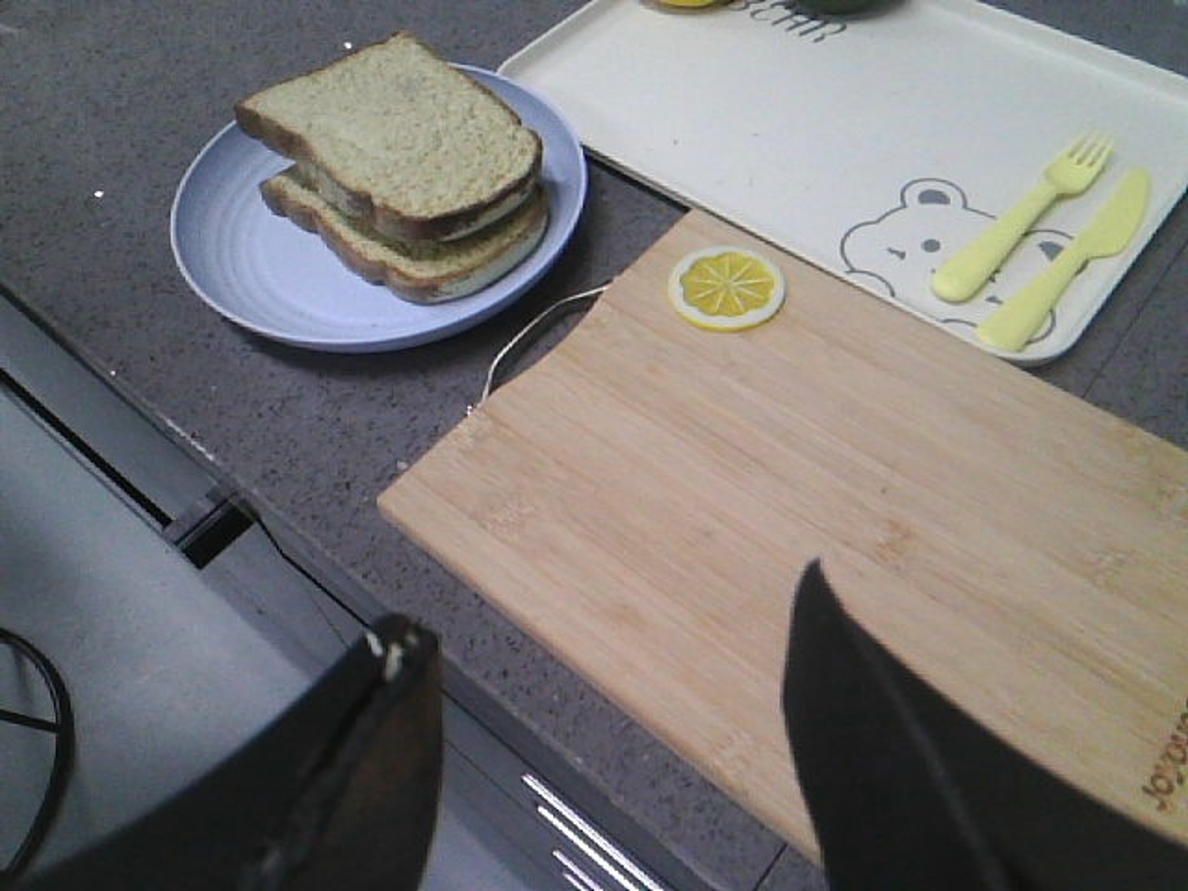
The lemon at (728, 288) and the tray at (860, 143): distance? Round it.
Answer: 16 cm
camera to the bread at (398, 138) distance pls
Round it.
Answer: 48 cm
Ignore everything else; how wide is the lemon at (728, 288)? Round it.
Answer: 6 cm
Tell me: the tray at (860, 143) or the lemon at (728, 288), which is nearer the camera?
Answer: the lemon
